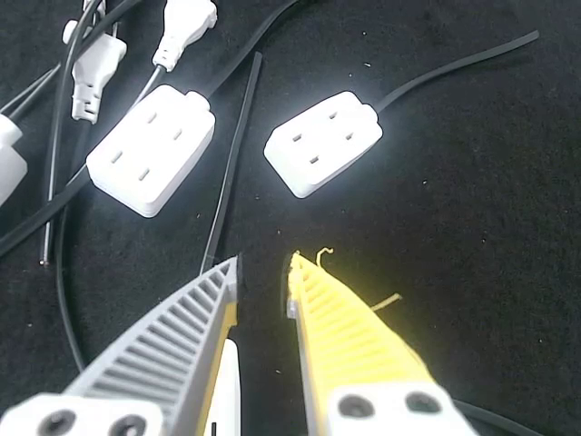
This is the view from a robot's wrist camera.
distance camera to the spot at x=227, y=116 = 19.4 centimeters.
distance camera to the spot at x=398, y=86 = 22.4 centimeters.
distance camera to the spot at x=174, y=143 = 16.1 centimeters.
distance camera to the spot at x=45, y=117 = 17.2 centimeters.
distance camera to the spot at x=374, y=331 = 9.9 centimeters.
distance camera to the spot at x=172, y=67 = 18.9 centimeters.
